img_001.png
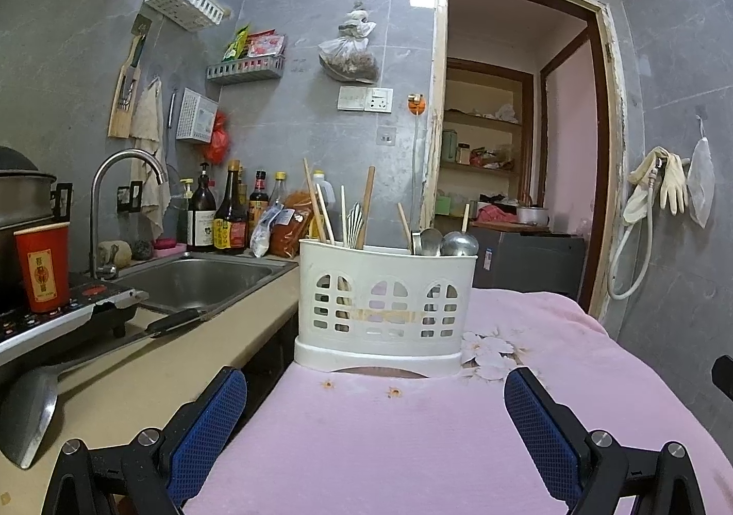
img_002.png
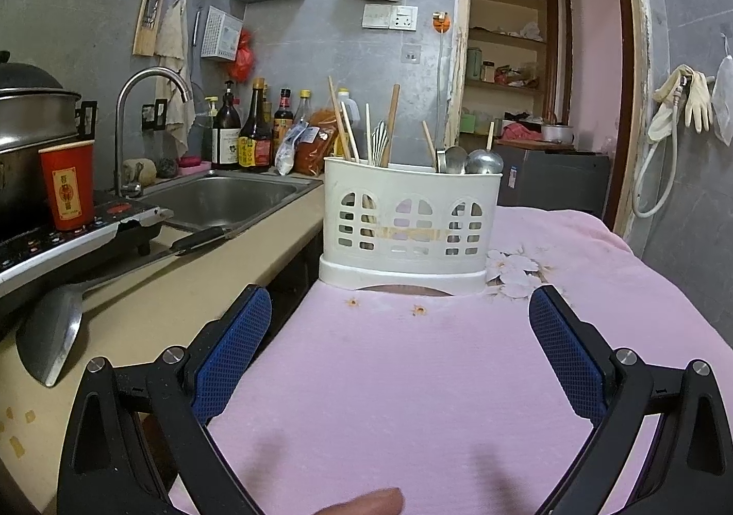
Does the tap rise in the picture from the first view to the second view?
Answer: yes
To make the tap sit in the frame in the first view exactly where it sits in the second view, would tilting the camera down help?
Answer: yes
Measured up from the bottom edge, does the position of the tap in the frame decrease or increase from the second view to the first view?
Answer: decrease
